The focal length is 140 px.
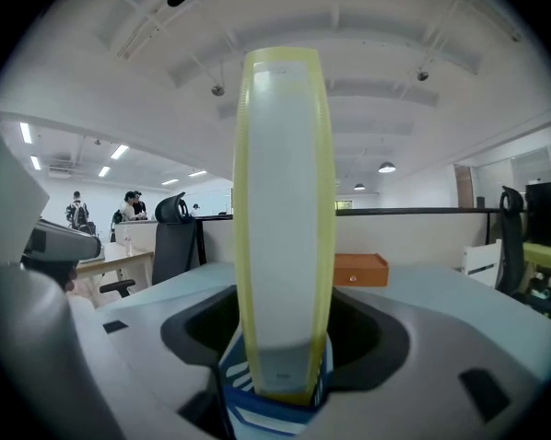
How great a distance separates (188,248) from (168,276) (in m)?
0.254

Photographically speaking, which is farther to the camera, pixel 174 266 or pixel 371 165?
pixel 371 165

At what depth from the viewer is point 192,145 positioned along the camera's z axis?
2640 millimetres

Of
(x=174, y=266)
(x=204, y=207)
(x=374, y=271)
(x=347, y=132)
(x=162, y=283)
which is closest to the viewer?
(x=374, y=271)

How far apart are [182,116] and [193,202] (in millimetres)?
4399

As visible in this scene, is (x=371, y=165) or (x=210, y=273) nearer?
(x=210, y=273)

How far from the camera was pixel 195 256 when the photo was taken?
72.4 centimetres

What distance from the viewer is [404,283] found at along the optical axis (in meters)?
0.344

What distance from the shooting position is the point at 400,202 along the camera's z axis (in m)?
4.032

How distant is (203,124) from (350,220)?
3684 millimetres

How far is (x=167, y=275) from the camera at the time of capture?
0.628 metres

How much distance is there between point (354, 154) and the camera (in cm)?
429.4

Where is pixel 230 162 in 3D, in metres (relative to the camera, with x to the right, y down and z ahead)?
(-1.355, -1.738, 3.945)

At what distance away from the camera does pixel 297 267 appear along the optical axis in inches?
2.02

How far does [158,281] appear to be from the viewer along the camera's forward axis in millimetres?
666

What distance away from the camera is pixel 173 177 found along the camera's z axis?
5390 millimetres

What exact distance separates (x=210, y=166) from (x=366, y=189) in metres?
6.224

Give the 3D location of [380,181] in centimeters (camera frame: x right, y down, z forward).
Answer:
(460.1, -170.6, 513.4)

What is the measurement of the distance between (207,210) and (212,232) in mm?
5724

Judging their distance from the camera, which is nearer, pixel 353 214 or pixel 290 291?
pixel 290 291

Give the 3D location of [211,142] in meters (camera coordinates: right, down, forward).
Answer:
(-1.625, -1.962, 3.093)

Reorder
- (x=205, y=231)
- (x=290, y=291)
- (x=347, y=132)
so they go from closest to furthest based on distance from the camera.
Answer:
(x=290, y=291), (x=205, y=231), (x=347, y=132)

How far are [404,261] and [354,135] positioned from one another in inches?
174.03
